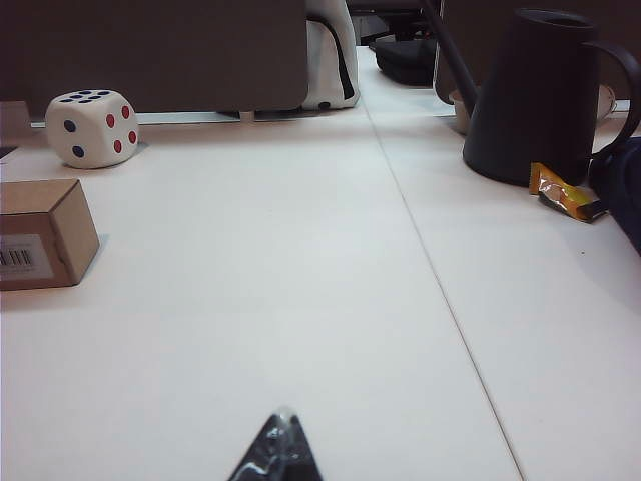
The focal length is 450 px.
Is a black kettle in the frame? (Y/N) Y
How far is the white die from me, looking through this camera? I need it in m. 0.550 meters
Depth check: which is nearer the camera, point (278, 259) or the snack wrapper? point (278, 259)
